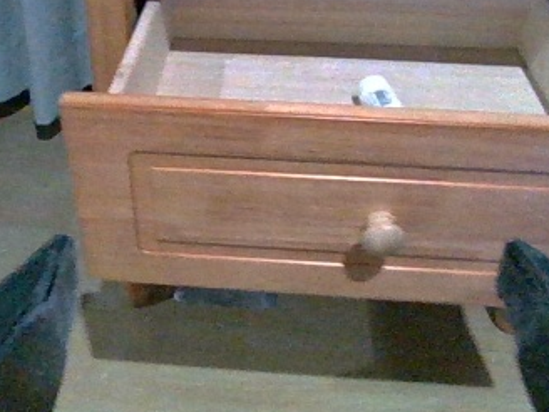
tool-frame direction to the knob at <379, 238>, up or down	down
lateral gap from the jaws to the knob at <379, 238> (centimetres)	8.5 to the right
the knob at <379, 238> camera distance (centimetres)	40.1
